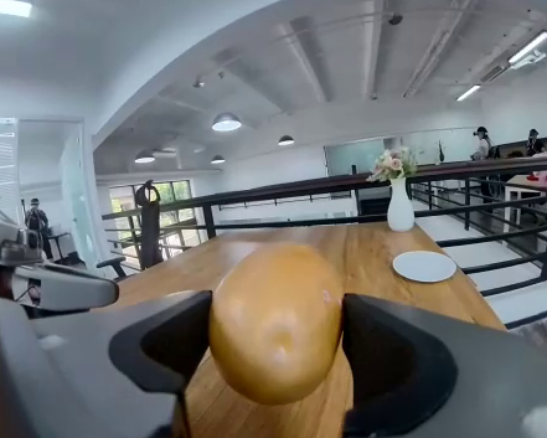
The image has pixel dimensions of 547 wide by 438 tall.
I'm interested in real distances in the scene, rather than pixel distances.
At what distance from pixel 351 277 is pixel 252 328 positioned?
1.393ft

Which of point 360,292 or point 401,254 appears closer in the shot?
point 360,292

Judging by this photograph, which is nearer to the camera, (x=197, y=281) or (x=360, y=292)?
(x=360, y=292)

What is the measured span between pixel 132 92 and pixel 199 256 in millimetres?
1976

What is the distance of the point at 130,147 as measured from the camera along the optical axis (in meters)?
4.627

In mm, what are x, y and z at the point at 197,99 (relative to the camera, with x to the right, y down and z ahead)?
(-1970, -3033, 4086)

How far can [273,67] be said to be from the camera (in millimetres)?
3466

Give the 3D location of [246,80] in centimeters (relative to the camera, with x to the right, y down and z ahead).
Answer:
(-65.0, -320.7, 366.1)

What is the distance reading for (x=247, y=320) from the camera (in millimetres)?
73

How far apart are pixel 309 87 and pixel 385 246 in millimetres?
5447

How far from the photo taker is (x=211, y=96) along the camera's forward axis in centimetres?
409.1

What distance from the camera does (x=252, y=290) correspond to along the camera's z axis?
7.9 centimetres

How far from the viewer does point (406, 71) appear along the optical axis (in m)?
3.236

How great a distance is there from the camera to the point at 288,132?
596.8 cm

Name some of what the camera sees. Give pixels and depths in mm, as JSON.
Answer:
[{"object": "roll", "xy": [278, 323], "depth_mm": 70}, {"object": "plate", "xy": [423, 266], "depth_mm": 380}]

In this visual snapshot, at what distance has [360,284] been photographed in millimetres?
395

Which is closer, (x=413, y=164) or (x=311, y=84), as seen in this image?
(x=413, y=164)

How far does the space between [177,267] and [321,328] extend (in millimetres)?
714
